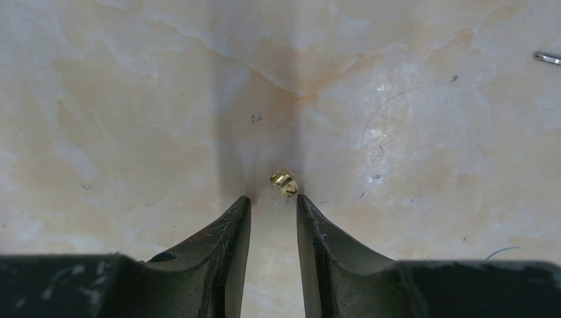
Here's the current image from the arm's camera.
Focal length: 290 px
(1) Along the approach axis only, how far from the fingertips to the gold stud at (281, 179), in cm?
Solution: 0.6 cm
